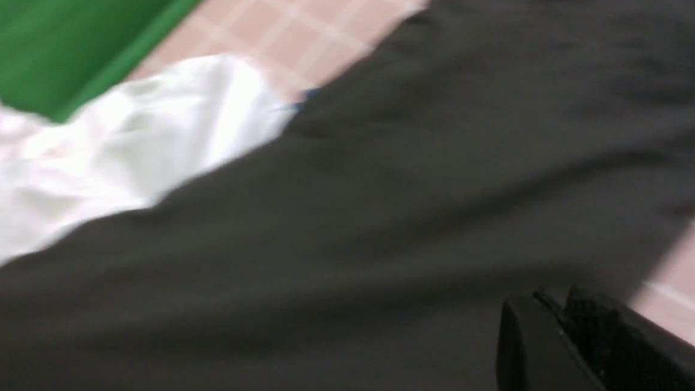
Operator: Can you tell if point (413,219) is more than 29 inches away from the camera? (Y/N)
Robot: N
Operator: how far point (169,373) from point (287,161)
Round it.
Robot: Best guess: 5 inches.
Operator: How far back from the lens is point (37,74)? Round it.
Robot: The depth is 15 inches.
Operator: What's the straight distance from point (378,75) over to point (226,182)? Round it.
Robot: 5 inches
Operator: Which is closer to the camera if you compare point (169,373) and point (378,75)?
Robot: Looks like point (169,373).
